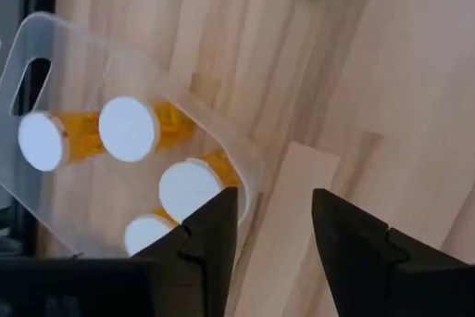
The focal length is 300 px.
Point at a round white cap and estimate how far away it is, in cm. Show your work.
Pixel: (42, 145)
Edges: (41, 112), (41, 170)
Size in pixels = 170 - 112 = 58 px
Physical size: about 4.4 cm
Depth = focal length * physical size / size in pixels = 300 * 4.4 / 58 = 22.8 cm
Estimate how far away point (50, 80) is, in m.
0.298
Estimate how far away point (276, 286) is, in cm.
27.3
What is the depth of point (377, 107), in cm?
22.1
